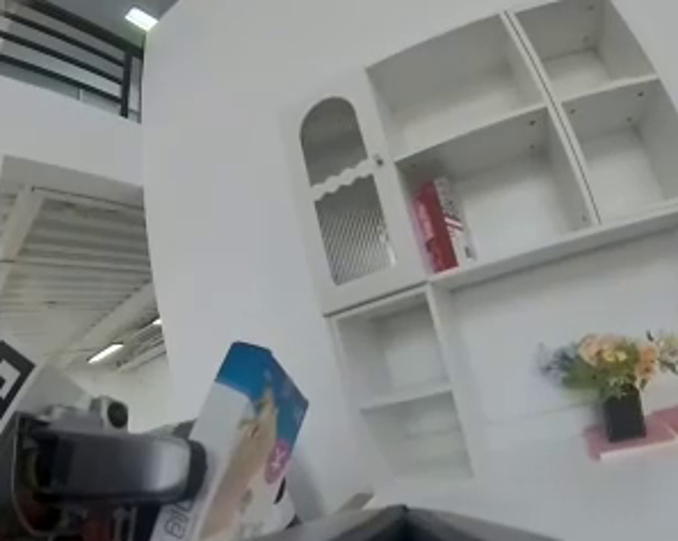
Please report the distance between the lens and the spot at pixel (x=672, y=393). Tell me briefly. Answer: Around 2.0 feet.
Which is at less depth: the spot at pixel (x=272, y=220) or the spot at pixel (x=530, y=277)? Tell me briefly. Answer: That's the spot at pixel (x=530, y=277).
Could you estimate how far the spot at pixel (x=386, y=245) is from the camera? Tell me briefly. Answer: I'd say 2.8 feet.
What's the as-the-crow-flies distance from the spot at pixel (x=530, y=277) to the spot at pixel (x=272, y=220)? Tell me briefly. Answer: roughly 3.1 feet
Compute the depth of the spot at pixel (x=176, y=62) in camera coordinates. Tell me briefly. Answer: Roughly 6.3 feet from the viewpoint.
